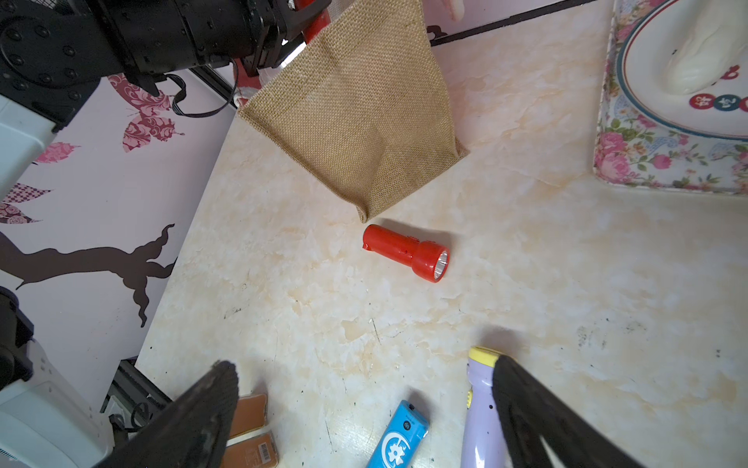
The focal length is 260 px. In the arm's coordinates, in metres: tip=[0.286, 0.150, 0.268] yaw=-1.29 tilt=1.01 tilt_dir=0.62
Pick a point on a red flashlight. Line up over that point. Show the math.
Red flashlight: at (407, 252)
Where the gripper would land: (466, 369)
Gap right in the image ≈ -0.053 m
Gap up in the image ≈ 0.127 m
Image right, in the arm's axes = (cos(yaw), sin(yaw)) = (cos(-1.29), sin(-1.29)) = (0.277, -0.961)
Image up, in the arm's axes = (-sin(yaw), cos(yaw)) = (0.961, 0.277)
Move = gap right × image right + gap up × image up = -0.053 × (0.277, -0.961) + 0.127 × (0.961, 0.277) = (0.107, 0.086) m
New position = tip + move = (0.286, 0.150) + (0.107, 0.086) = (0.393, 0.236) m
Distance to move = √(0.107² + 0.086²) = 0.137 m
Lined up to begin with (within 0.02 m)? 0.137 ≥ 0.02, so no
